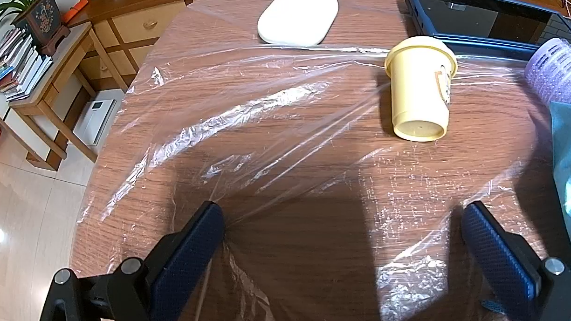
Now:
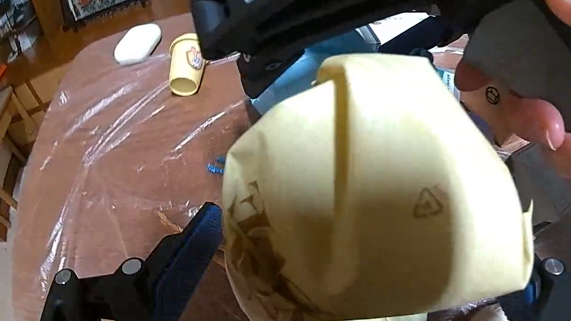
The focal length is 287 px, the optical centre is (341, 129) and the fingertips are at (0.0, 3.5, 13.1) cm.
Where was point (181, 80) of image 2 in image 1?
[426, 124]
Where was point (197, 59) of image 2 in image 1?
[448, 89]
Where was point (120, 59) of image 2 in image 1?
[268, 38]
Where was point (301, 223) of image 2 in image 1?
out of view
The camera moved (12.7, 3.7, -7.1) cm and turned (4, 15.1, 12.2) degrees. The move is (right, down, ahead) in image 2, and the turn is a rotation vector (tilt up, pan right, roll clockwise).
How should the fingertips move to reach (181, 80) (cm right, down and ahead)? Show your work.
In image 1: (426, 124)
Lens distortion: too large to triangulate
Depth by eye: about 18.9 cm
Right of the camera: about -12.0 cm
Down from the camera: about -3.7 cm
From the fingertips = (right, down, depth) - fingertips = (-12.0, -3.7, 18.9) - (0.0, 3.5, 13.1) = (-12.0, -7.2, 5.8) cm
Between the fingers? no
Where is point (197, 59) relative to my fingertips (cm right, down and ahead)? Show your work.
In image 1: (448, 89)
Lens distortion: too large to triangulate
Depth by eye: about 19.8 cm
Right of the camera: about -11.2 cm
Down from the camera: about -5.4 cm
From the fingertips = (right, down, depth) - fingertips = (-11.2, -5.4, 19.8) - (0.0, 3.5, 13.1) = (-11.2, -8.9, 6.7) cm
Between the fingers? no
